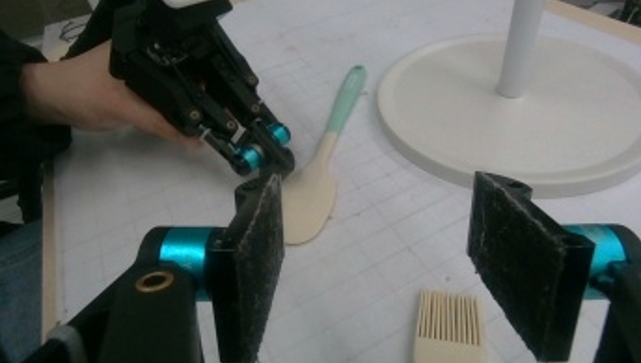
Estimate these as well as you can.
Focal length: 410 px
**Question:** If I'm looking through this camera, how far away is the silicone brush located at (448, 339)?
**Answer:** 7.2 inches

**Question:** Between the point at (362, 291) and the point at (56, 110), which is at greater depth?
**Answer:** The point at (56, 110)

**Question:** So how far away from us is the point at (6, 233) in this picture?
**Answer:** 16.1 inches

**Question:** Looking at this photo, is the point at (211, 211) or the point at (531, 302) farther from where the picture was taken?
**Answer:** The point at (211, 211)

**Question:** In this picture, how far from the camera is the point at (638, 131)?
**Answer:** 10.3 inches

**Question:** How much distance separates the camera from the point at (207, 108)?
**Answer:** 10.0 inches

